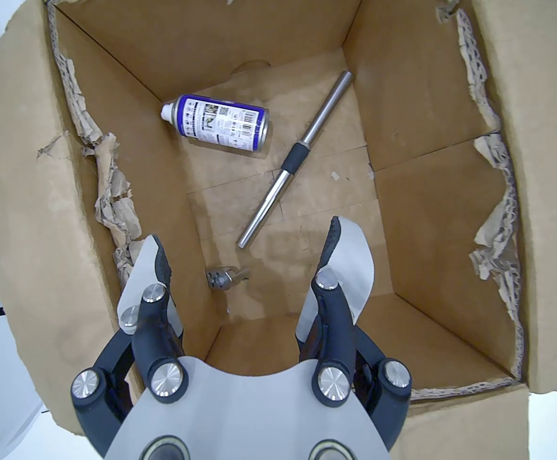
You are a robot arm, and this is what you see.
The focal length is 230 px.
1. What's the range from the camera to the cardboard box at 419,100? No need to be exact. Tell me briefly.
The camera sees the cardboard box at 419,100 at a depth of 16 centimeters.
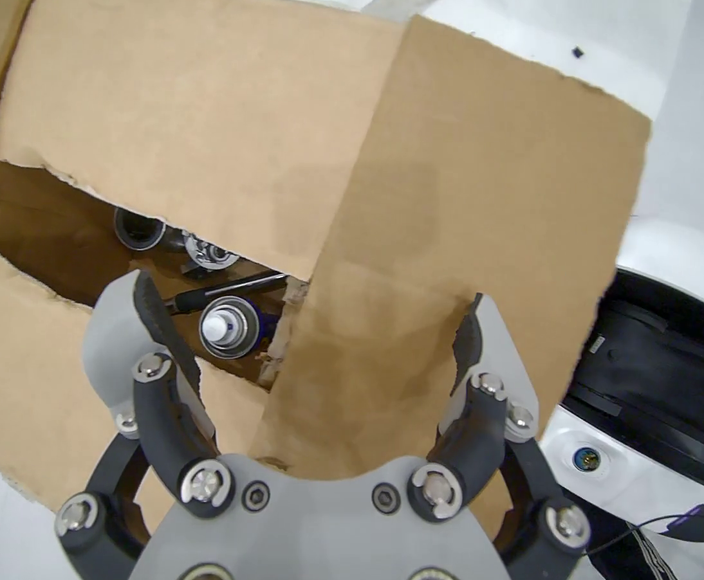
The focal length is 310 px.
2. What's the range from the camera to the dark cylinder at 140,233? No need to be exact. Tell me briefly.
The camera sees the dark cylinder at 140,233 at a depth of 24 centimeters.
